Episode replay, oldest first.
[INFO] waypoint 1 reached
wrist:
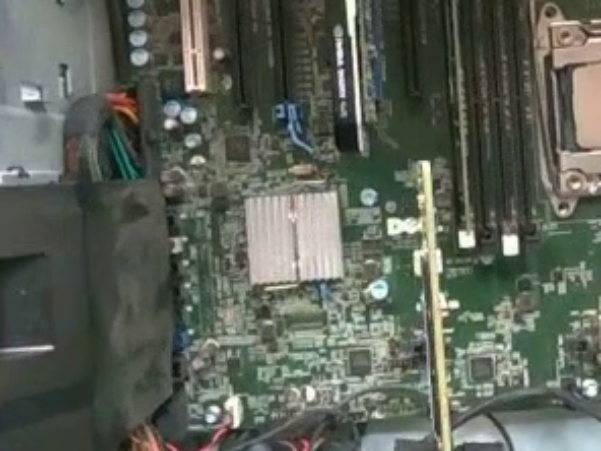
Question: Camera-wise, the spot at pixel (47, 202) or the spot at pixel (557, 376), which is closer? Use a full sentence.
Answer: Comparing the spot at pixel (47, 202) with the spot at pixel (557, 376), the nearer to the camera is the spot at pixel (47, 202).

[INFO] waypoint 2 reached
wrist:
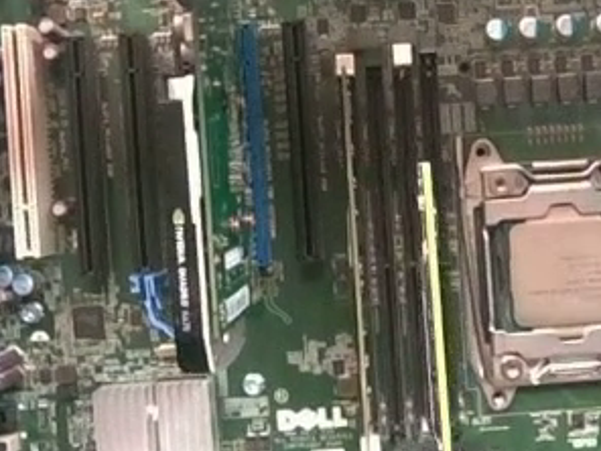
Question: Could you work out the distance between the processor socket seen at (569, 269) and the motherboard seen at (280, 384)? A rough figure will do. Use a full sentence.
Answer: Taking depth into account, the processor socket seen at (569, 269) and the motherboard seen at (280, 384) are 12 cm apart.

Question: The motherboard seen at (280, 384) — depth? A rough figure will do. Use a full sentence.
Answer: Looking through the camera, the motherboard seen at (280, 384) is about 32 cm away.

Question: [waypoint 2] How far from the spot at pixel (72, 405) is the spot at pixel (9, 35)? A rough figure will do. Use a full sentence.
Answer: The distance separating the spot at pixel (9, 35) and the spot at pixel (72, 405) is roughly 14 cm.

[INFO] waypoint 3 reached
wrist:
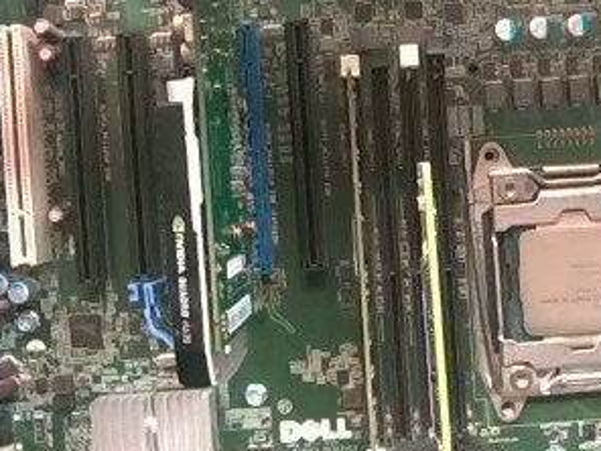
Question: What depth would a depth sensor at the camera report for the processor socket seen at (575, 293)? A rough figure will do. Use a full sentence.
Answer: From the viewpoint of this photo, the processor socket seen at (575, 293) is 28 cm away.

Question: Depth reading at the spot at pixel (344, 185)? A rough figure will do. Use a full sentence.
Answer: The depth of the spot at pixel (344, 185) is 30 cm.

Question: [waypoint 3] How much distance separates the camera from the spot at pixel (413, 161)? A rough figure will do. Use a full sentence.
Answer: The spot at pixel (413, 161) is at a depth of 29 cm.

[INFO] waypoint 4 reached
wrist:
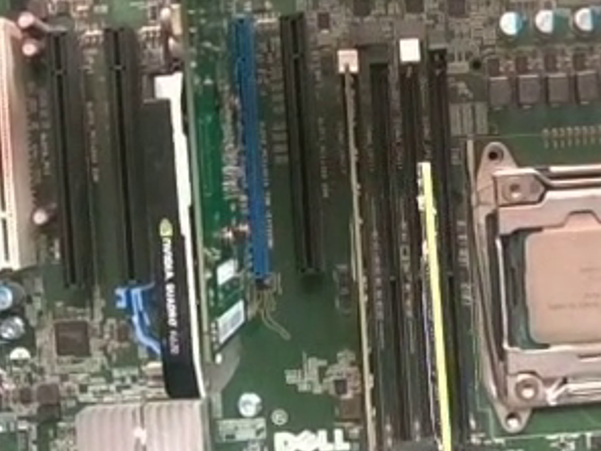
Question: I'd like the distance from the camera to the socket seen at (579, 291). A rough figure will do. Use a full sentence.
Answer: The estimated depth of the socket seen at (579, 291) from the camera is 27 cm.

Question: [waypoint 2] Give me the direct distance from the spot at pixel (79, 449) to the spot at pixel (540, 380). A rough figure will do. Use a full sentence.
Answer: The segment joining the spot at pixel (79, 449) and the spot at pixel (540, 380) has a length of 18 cm.

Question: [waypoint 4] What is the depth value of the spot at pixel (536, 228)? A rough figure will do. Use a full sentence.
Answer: Measured from the camera, the spot at pixel (536, 228) is 27 cm away.

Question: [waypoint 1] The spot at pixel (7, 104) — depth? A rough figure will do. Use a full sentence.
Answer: The camera's distance to the spot at pixel (7, 104) comes out to 29 cm.

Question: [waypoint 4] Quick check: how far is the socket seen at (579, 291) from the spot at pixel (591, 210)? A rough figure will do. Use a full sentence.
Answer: The spot at pixel (591, 210) lies at a distance from the socket seen at (579, 291) of about 3 cm.

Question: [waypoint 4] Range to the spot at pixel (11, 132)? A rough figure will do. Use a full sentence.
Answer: The distance between the lens and the spot at pixel (11, 132) is 28 cm.

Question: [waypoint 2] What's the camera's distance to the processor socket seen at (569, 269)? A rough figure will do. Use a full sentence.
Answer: The distance between the lens and the processor socket seen at (569, 269) is 29 cm.

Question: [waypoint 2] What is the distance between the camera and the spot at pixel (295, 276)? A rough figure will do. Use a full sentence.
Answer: The camera's distance to the spot at pixel (295, 276) comes out to 31 cm.

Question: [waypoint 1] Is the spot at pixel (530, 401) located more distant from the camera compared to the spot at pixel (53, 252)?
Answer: Yes

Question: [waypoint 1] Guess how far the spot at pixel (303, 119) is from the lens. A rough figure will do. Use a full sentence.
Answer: Measured from the camera, the spot at pixel (303, 119) is 38 cm away.

